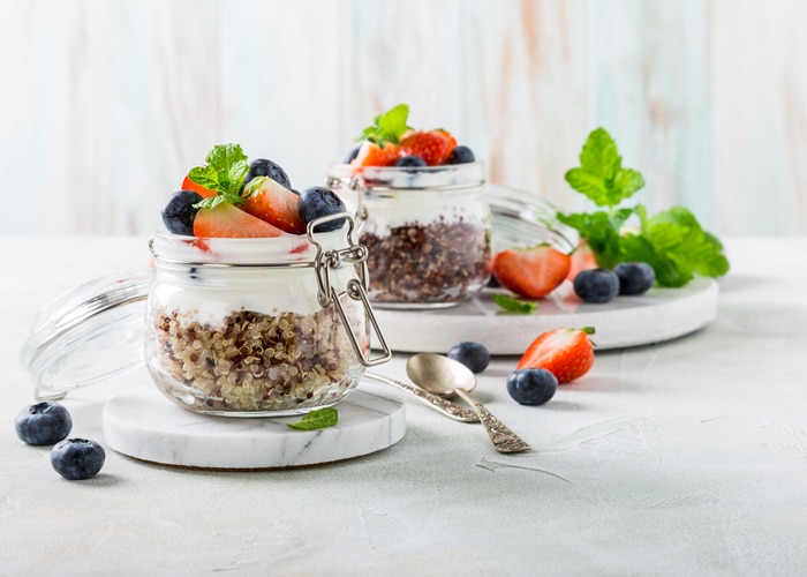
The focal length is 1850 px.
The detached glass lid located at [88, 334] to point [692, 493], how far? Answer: 27.2 cm
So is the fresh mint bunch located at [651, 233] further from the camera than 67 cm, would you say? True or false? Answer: true
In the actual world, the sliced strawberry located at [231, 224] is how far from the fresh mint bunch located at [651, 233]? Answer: 39.5 cm
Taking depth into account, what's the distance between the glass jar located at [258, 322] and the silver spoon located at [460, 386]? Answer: 13.9 cm
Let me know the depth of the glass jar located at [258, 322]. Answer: 72.0 cm
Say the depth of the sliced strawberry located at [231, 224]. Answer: 72.9 cm
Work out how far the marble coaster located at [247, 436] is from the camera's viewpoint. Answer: 70.8 cm
